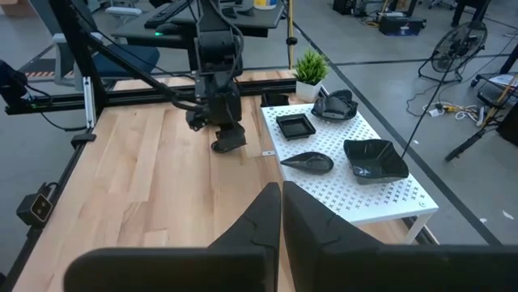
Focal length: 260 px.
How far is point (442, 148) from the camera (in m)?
2.07
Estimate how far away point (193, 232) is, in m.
0.52
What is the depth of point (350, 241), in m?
0.06
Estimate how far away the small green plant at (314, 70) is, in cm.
80.4
